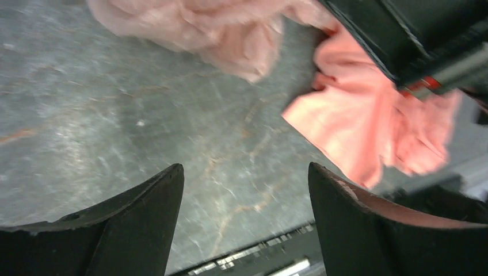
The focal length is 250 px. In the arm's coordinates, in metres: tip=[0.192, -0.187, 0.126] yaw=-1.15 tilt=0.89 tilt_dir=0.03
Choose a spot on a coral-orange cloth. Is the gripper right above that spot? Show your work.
Coral-orange cloth: at (372, 127)
Where the gripper would land: (196, 148)
Gap right in the image ≈ 0.251 m
Gap up in the image ≈ 0.016 m
Image right, in the arm's axes = (cos(yaw), sin(yaw)) = (cos(-1.15), sin(-1.15)) = (0.408, -0.913)
Image up, in the arm's axes = (-sin(yaw), cos(yaw)) = (0.913, 0.408)
Move = gap right * image right + gap up * image up = 0.251 * (0.408, -0.913) + 0.016 * (0.913, 0.408) = (0.117, -0.223) m
New position = tip + move = (0.192, -0.187) + (0.117, -0.223) = (0.309, -0.410) m
Length of the move = sqrt(0.117^2 + (-0.223)^2) = 0.252 m
Lined up (within 0.02 m)? 0.252 >= 0.02, so no
